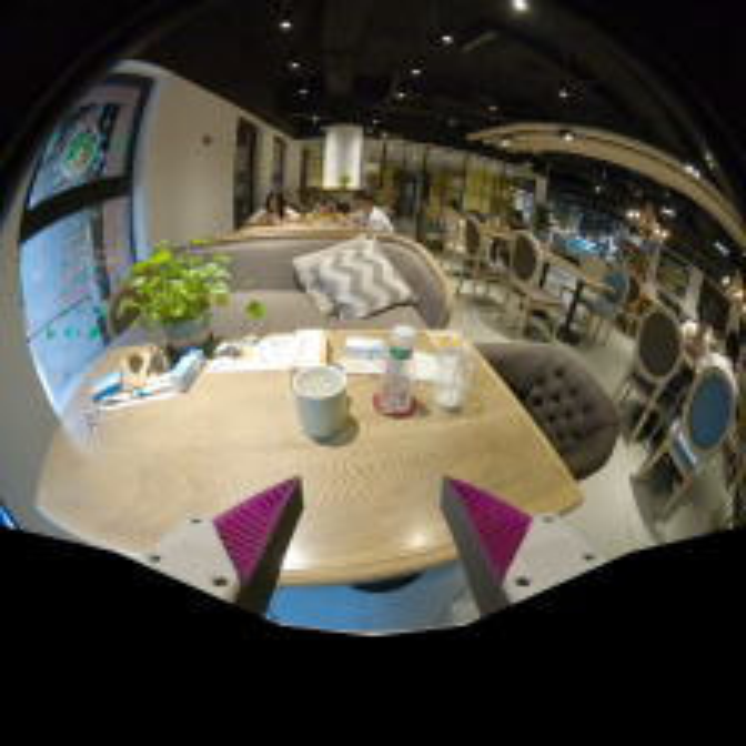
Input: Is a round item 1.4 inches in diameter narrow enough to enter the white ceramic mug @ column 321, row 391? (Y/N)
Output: Y.
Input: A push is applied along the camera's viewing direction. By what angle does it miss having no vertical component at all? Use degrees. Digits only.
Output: 37
